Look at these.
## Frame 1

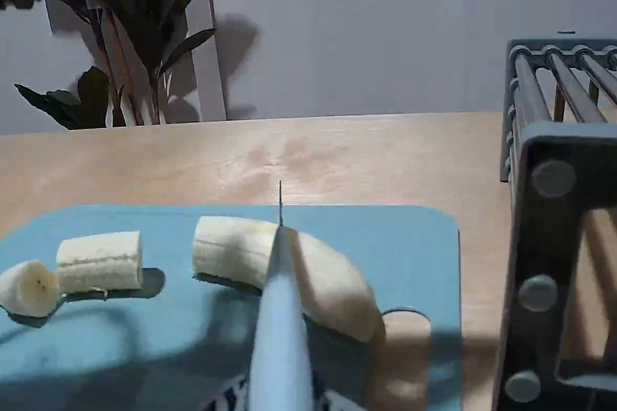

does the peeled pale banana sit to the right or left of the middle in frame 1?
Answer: Left
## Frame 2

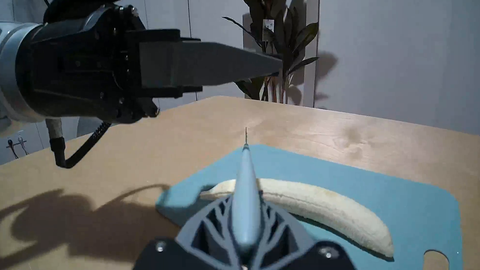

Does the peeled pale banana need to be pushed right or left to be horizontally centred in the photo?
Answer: Left
